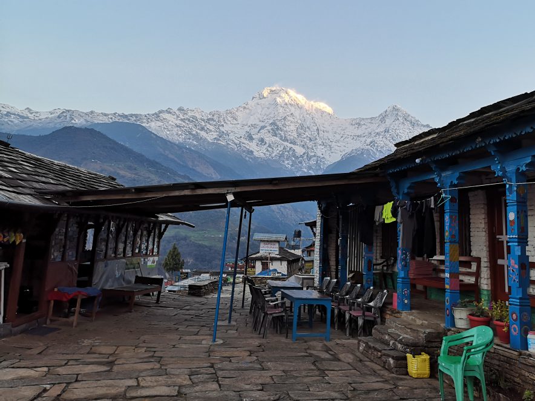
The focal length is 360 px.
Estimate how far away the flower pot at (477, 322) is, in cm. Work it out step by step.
Endpoints: (468, 321), (490, 318)
Physical size ~ 33.5 cm
Size in pixels = sqrt((490 - 468)**2 + (321 - 318)**2) = 22 px
Depth = focal length * physical size / size in pixels = 360 * 33.5 / 22 = 548.2 cm
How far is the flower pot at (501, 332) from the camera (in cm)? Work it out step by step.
Endpoints: (501, 321), (503, 343)
Physical size ~ 31.5 cm
Size in pixels = sqrt((503 - 501)**2 + (343 - 321)**2) = 22 px
Depth = focal length * physical size / size in pixels = 360 * 31.5 / 22 = 515.5 cm
